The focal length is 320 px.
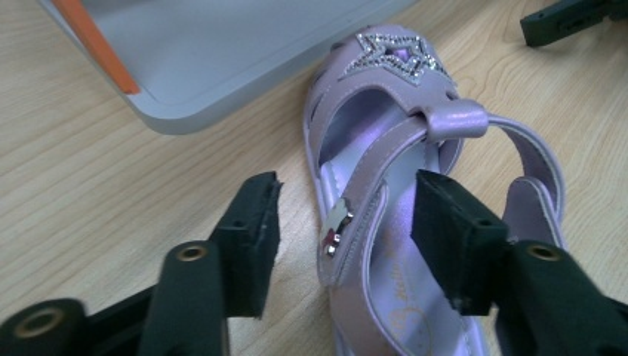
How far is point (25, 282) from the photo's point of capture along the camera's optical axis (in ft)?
0.398

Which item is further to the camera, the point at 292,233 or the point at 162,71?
the point at 162,71

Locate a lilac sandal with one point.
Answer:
(393,215)

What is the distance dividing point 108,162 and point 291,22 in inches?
5.22

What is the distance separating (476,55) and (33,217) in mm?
260

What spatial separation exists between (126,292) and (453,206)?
0.397 feet

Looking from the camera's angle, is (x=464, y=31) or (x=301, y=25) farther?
(x=464, y=31)

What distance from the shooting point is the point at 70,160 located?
0.149 metres

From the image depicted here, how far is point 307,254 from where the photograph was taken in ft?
0.446

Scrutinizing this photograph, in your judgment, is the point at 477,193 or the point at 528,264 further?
the point at 477,193

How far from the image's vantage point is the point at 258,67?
0.175m

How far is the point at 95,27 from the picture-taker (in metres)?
0.141

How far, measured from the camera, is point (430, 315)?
103mm

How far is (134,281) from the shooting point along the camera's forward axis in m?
0.125

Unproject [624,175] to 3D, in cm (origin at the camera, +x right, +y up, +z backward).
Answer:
(16.7, 0.1, -17.1)

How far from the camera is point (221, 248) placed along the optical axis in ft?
0.229

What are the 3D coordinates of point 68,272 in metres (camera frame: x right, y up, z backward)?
(-0.095, -0.037, -0.124)

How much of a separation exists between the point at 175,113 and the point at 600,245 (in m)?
0.210
